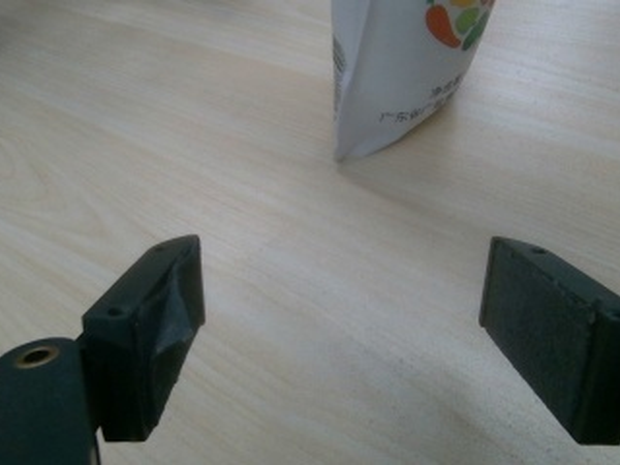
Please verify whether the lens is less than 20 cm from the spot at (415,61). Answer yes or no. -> Yes
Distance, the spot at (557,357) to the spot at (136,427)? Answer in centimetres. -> About 7.4 cm.
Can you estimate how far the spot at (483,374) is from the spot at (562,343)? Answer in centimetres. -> About 6.4 cm apart.
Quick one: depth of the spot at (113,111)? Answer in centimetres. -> 23.2 cm from the camera.
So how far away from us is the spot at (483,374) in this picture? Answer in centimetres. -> That's 13.2 cm.
